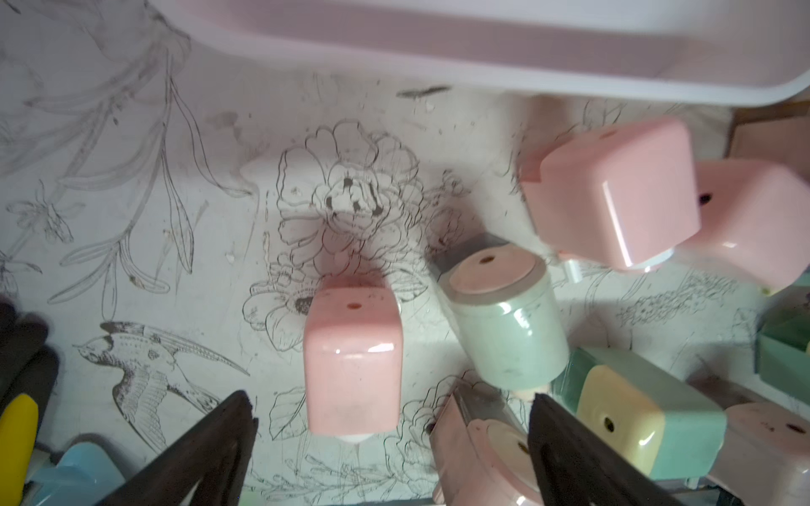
Tell me how far the end effector's fingertips are from the pink sharpener at (x=353, y=364). Answer in inches.
=> 2.2 in.
